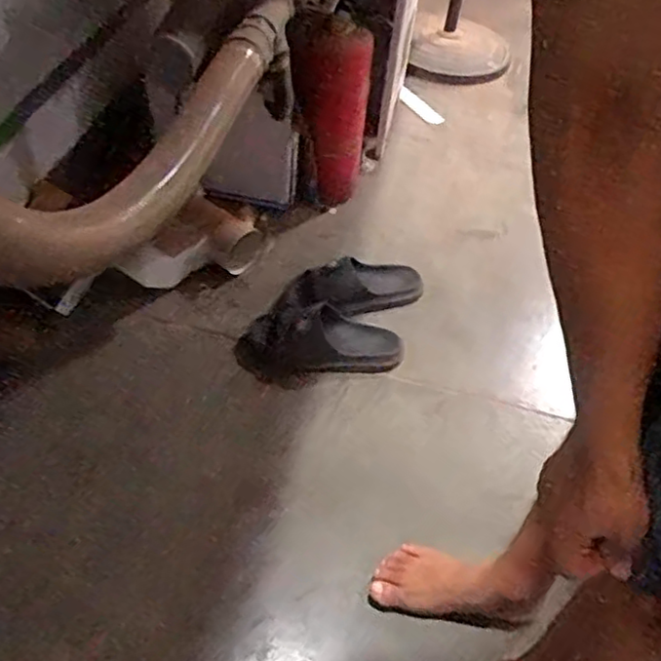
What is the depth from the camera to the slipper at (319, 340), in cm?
121.4
